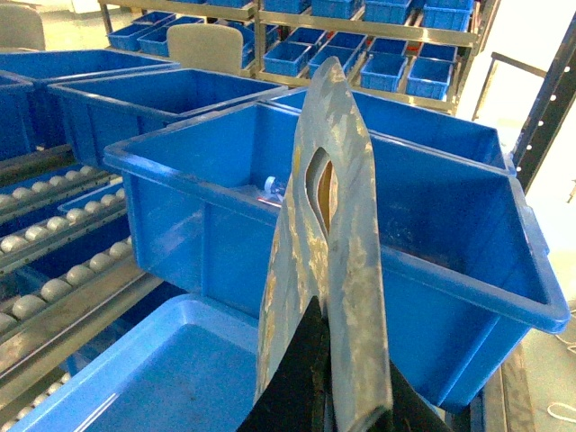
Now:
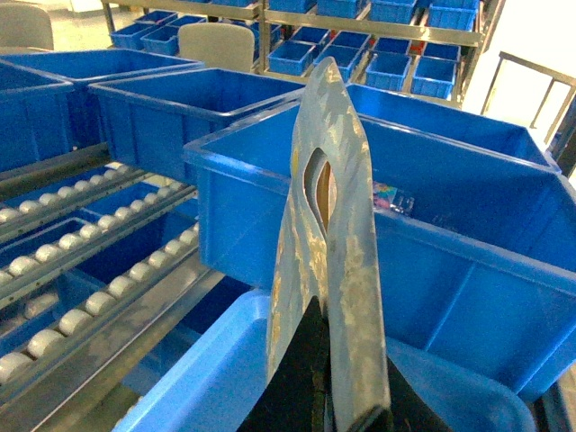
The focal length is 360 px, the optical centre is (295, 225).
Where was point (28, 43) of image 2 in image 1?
[19, 44]
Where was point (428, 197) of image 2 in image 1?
[385, 200]
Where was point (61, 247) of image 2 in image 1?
[3, 249]
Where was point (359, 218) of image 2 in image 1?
moved
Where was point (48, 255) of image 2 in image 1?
out of view
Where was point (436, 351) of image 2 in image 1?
hidden
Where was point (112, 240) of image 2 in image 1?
[61, 242]
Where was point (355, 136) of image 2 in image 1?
on the gripper
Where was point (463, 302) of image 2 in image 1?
hidden
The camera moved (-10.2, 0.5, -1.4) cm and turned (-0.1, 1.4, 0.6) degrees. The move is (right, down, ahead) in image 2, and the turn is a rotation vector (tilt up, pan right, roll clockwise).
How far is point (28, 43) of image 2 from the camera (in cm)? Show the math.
In image 1: (19, 44)
Lens distortion: small
With the camera's turn undone = (19, 44) rotated by (0.1, -1.4, -0.6) degrees = (3, 43)
Disparity in x = 3 - 28 = -25 px
Pixels from centre = 3 - 295 = -292 px
Depth = (focal length * move right - pixels from centre * move ahead) / disparity = (360 * (-10.2) - (-292) * (-1.4)) / (-25) = (-3672 - 408.8) / (-25) = -4080.8 / (-25) = 163.2 cm
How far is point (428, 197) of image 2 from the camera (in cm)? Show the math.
In image 1: (385, 200)
Lens distortion: small
With the camera's turn undone = (385, 200) rotated by (0.1, -1.4, -0.6) degrees = (375, 199)
Disparity in x = 375 - 428 = -53 px
Pixels from centre = 375 - 295 = 80 px
Depth = (focal length * move right - pixels from centre * move ahead) / disparity = (360 * (-10.2) - 80 * (-1.4)) / (-53) = (-3672 - (-112)) / (-53) = -3560 / (-53) = 67.2 cm
